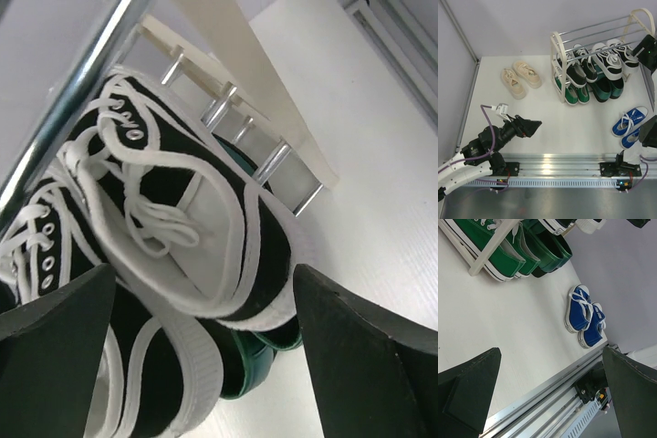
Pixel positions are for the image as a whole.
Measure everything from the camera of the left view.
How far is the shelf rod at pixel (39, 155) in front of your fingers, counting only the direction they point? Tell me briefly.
Something like 0.6 centimeters.
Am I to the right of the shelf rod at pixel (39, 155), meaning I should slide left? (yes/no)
yes
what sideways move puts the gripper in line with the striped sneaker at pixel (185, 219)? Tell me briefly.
Maybe 1.0 centimeters to the left.
